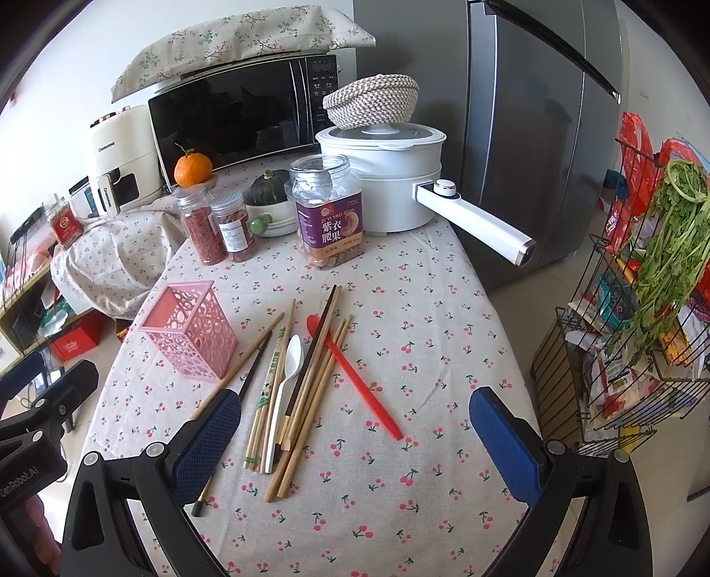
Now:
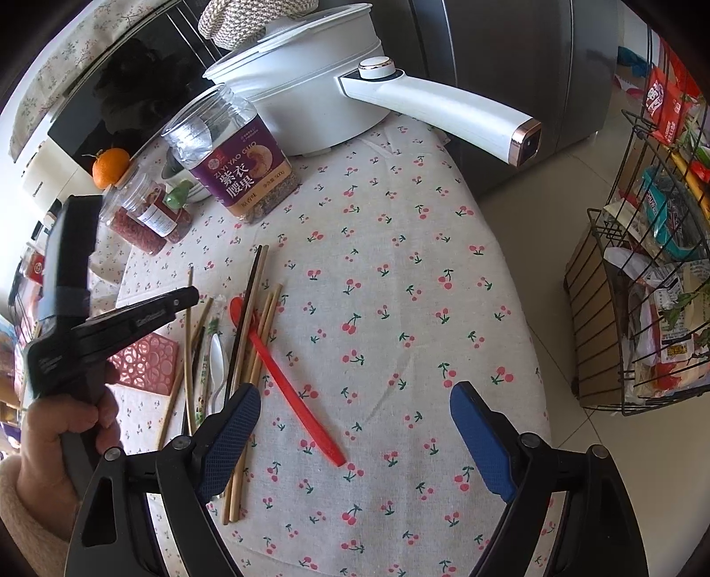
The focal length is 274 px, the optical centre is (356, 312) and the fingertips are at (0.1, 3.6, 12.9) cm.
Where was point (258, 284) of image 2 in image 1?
[333, 311]
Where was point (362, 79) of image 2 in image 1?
[433, 192]
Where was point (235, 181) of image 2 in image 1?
[330, 231]
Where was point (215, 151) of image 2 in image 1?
[330, 204]
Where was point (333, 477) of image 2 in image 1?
[392, 449]
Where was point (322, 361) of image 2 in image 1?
[386, 368]
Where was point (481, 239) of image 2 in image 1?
[489, 311]
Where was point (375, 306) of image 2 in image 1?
[424, 339]
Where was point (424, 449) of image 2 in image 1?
[460, 426]
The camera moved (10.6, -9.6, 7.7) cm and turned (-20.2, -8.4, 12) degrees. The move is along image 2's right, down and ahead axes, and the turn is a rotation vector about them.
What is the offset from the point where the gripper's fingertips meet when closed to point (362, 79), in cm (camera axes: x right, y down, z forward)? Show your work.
In image 1: (433, 192)
Lens distortion: too large to triangulate
Depth ≈ 19.1 cm
Right of the camera ≈ 0.5 cm
Down from the camera ≈ -22.2 cm
From the fingertips = (right, down, depth) - fingertips = (0.5, -22.2, 19.1) - (0.1, 3.6, 12.9) = (0.4, -25.8, 6.2) cm
If I closed now, would that point be between the fingertips? no
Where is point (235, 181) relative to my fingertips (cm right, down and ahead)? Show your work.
In image 1: (330, 231)
Lens distortion: too large to triangulate
Depth ≈ 24.8 cm
Right of the camera ≈ -13.0 cm
Down from the camera ≈ -14.0 cm
From the fingertips = (right, down, depth) - fingertips = (-13.0, -14.0, 24.8) - (0.1, 3.6, 12.9) = (-13.1, -17.6, 11.9) cm
If I closed now, would that point be between the fingertips? no
